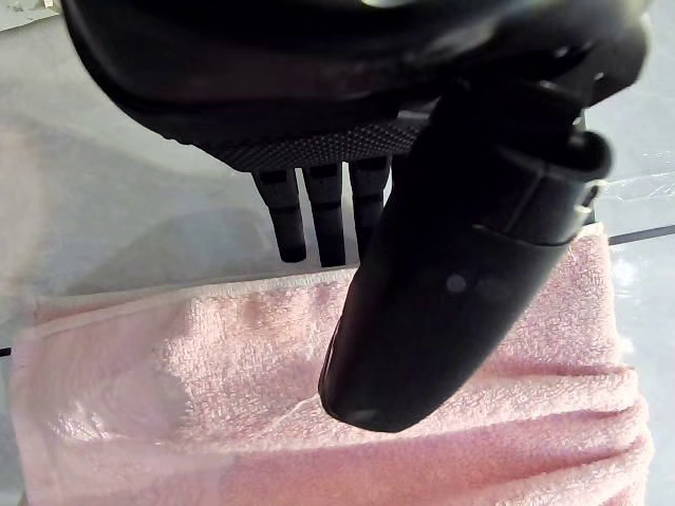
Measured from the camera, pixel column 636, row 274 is 22.7 cm away.
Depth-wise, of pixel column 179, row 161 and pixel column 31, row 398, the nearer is pixel column 31, row 398.
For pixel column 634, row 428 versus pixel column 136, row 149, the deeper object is pixel column 136, row 149.
